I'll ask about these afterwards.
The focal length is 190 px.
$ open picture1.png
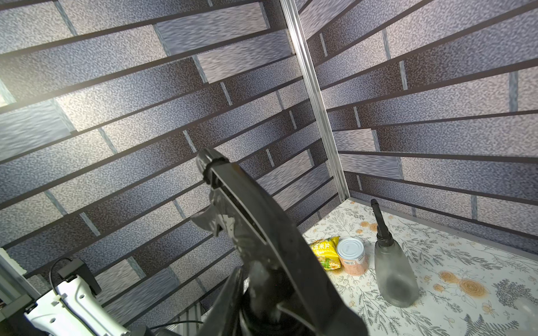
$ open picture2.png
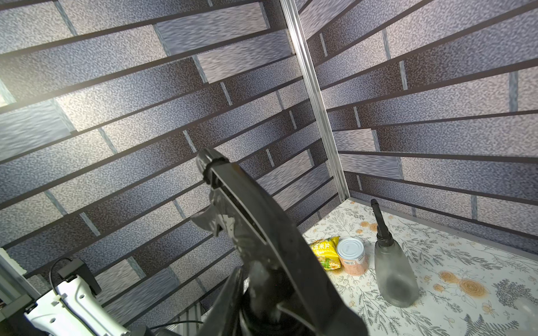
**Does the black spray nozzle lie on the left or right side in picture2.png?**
Right.

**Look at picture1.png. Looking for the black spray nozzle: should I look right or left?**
Right.

